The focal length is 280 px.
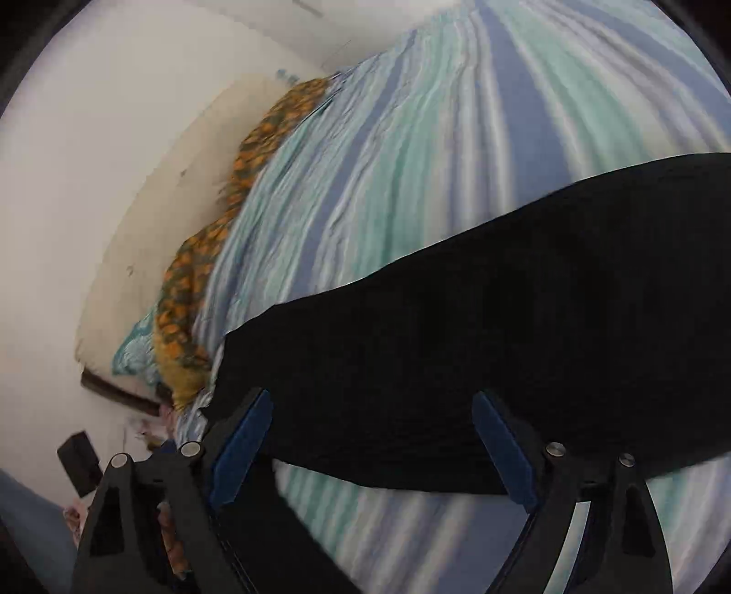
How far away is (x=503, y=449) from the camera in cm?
7.7

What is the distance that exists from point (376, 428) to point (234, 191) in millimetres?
985

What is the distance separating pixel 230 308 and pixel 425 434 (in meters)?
0.623

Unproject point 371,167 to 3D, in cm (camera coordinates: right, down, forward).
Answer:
(0.3, -23.1, 39.7)

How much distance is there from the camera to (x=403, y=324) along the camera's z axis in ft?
0.706

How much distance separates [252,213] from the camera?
69.8 cm

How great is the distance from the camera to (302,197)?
57.8cm

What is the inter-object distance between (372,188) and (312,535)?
1.370 ft

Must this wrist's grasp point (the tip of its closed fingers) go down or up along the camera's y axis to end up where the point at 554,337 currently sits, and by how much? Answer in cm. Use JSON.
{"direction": "up", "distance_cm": 2.5}

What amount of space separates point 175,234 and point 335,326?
0.917 m

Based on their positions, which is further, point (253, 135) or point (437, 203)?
point (253, 135)

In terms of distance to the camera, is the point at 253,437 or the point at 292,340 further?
the point at 292,340

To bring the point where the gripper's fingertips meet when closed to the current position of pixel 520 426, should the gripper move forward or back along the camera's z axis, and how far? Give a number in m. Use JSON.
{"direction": "back", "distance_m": 0.052}

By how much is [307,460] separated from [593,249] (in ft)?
0.933

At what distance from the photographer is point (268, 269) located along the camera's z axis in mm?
536

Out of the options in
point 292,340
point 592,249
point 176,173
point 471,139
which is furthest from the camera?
point 176,173

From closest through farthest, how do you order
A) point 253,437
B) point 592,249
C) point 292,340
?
1. point 253,437
2. point 592,249
3. point 292,340

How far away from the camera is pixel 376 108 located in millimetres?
535

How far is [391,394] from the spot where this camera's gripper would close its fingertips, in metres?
0.070

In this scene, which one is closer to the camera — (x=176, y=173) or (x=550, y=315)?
(x=550, y=315)

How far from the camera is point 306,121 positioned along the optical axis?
84.7 cm

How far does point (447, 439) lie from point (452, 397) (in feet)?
0.085

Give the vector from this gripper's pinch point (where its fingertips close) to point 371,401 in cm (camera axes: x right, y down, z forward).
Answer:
(0.1, 2.9, 7.6)

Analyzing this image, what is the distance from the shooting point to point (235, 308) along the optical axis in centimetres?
62.7

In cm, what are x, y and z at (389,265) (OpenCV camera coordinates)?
(1.9, -4.6, 25.9)

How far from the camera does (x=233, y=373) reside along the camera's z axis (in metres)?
0.465

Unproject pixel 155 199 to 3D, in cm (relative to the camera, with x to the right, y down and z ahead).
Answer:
(-81.8, -44.1, 77.5)
